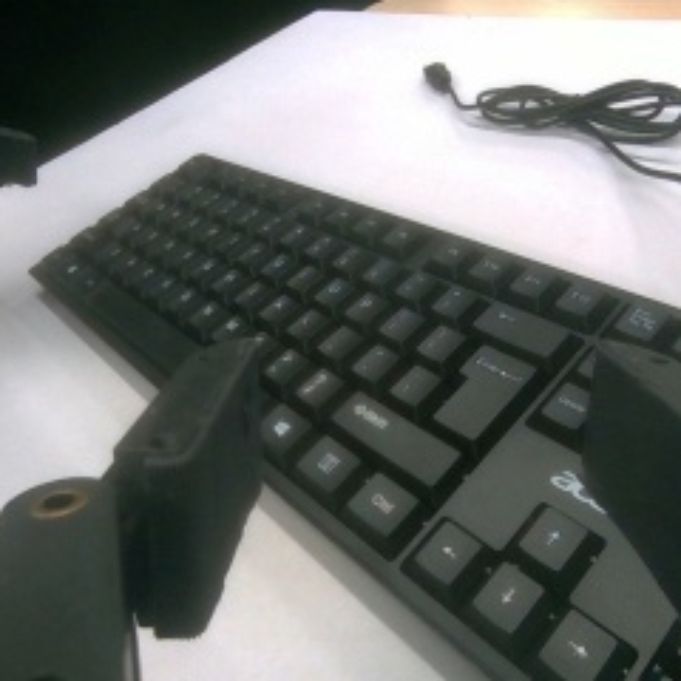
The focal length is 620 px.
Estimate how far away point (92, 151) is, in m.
0.501
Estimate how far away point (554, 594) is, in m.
0.151
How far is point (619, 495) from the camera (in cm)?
8.9
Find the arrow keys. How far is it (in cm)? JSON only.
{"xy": [506, 566], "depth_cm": 15.7}
